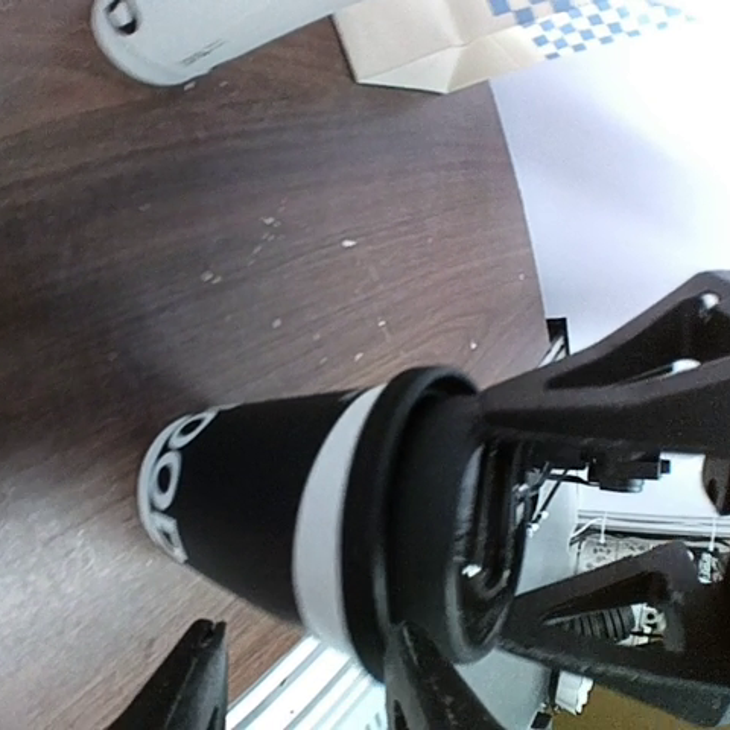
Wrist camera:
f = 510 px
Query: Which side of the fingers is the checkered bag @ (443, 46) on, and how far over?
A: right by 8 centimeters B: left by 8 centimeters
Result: A
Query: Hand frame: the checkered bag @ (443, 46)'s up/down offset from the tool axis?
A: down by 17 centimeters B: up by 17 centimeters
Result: B
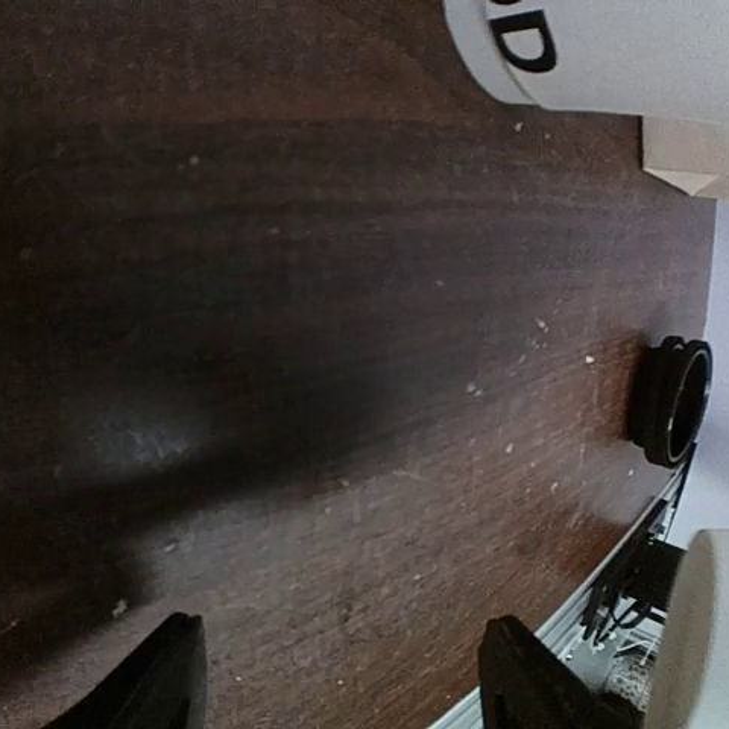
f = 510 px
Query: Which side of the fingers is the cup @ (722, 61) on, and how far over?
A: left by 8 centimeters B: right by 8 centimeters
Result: B
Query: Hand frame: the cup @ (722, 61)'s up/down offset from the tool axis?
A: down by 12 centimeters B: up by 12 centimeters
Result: B
